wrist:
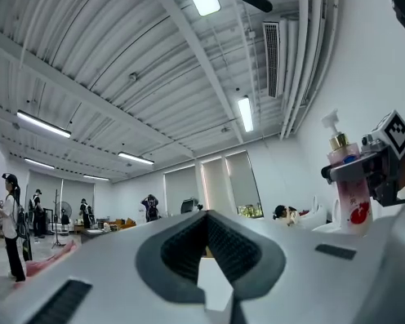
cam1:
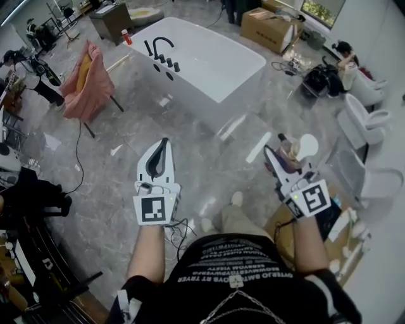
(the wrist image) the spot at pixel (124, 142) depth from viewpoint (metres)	2.93
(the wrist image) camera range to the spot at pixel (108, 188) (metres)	5.53
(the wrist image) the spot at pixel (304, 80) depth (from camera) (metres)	1.27
